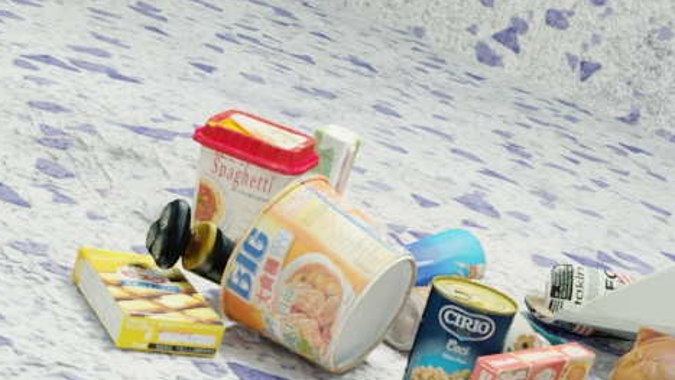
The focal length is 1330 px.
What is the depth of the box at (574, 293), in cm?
147.7
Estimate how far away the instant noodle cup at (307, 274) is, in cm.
113.4
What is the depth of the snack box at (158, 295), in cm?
110.2
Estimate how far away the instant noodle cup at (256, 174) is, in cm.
134.8
